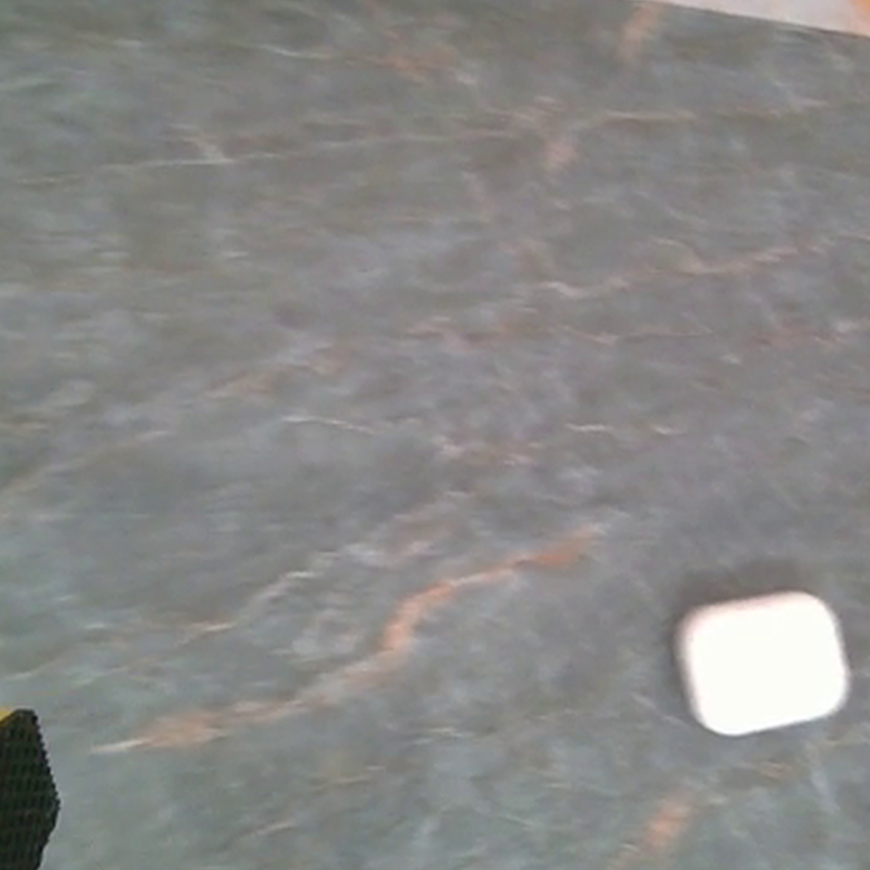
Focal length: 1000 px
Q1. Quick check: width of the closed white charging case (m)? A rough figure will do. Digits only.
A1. 0.06

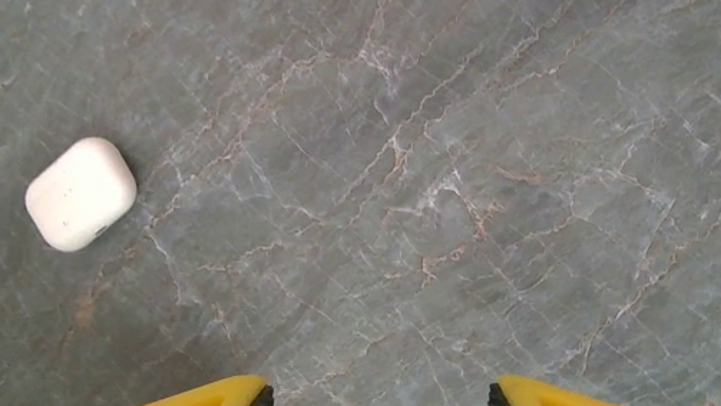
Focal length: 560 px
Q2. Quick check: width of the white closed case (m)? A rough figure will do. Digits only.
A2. 0.06

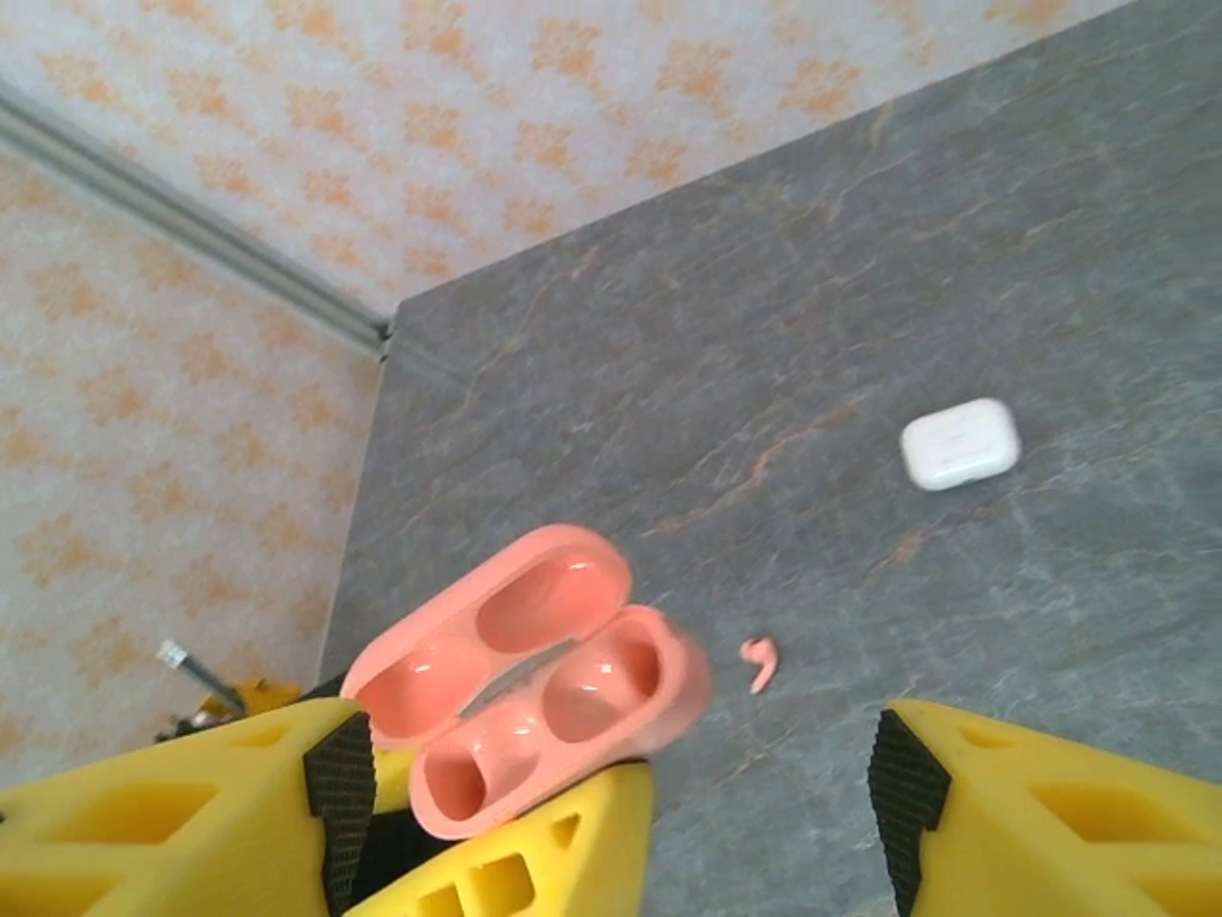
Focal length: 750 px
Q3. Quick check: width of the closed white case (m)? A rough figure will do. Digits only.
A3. 0.04

